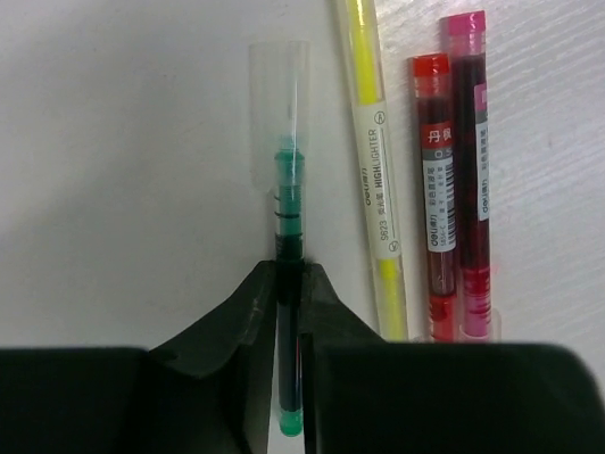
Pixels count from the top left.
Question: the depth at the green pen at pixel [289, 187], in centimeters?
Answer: 13.4 centimeters.

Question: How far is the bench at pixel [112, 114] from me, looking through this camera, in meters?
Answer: 0.130 meters.

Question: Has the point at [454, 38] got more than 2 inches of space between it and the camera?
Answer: Yes.

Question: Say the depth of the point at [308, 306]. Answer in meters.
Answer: 0.103 meters.

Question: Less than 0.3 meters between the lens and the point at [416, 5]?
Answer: Yes.

